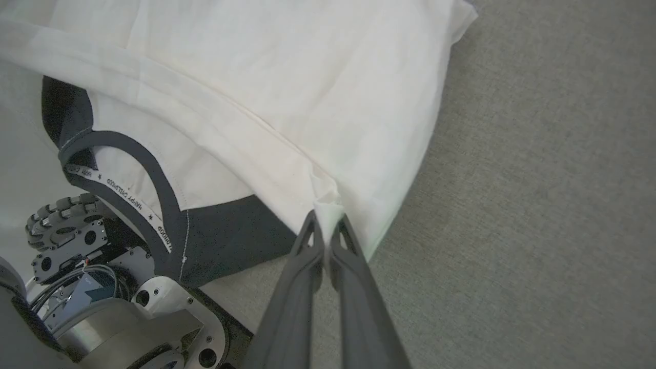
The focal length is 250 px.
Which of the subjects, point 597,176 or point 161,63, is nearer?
point 597,176

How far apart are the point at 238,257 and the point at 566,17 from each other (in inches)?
10.85

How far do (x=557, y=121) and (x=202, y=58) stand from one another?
0.794 ft

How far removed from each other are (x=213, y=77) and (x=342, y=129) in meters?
0.106

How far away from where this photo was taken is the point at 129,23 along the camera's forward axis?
204 mm

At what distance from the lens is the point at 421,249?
150 mm

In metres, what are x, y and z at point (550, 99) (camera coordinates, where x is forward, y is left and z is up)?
(0.152, -0.138, 0.065)

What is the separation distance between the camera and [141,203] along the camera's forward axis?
0.617 feet

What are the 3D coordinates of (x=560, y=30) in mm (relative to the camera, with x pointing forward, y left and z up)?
(161, -157, 117)

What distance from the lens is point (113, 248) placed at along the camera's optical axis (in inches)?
16.11

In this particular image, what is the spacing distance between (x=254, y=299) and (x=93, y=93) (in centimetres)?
21.7

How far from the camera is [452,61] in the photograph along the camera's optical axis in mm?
166

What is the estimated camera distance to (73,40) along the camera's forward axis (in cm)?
19.3

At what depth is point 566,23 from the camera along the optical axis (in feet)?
0.530

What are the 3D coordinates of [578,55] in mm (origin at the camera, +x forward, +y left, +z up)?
(156, -163, 98)

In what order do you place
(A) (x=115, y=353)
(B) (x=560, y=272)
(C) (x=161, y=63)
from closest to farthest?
(B) (x=560, y=272) → (C) (x=161, y=63) → (A) (x=115, y=353)

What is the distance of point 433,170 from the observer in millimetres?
155

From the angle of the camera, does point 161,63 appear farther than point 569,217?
Yes

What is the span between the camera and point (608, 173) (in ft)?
0.451

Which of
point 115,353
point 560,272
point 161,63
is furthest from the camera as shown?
point 115,353

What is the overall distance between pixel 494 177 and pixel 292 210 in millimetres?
121

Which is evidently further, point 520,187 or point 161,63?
point 161,63

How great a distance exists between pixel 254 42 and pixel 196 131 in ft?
0.251
